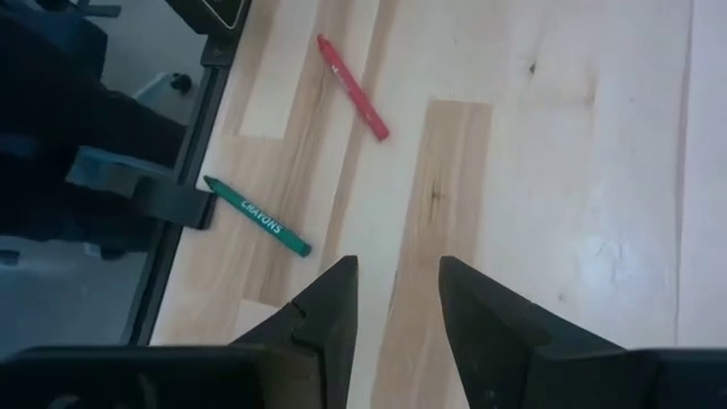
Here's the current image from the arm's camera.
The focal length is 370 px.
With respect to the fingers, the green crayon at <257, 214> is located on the left.
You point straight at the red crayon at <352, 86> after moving one inch to the left and two inches up.
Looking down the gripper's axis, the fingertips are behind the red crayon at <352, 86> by six inches.
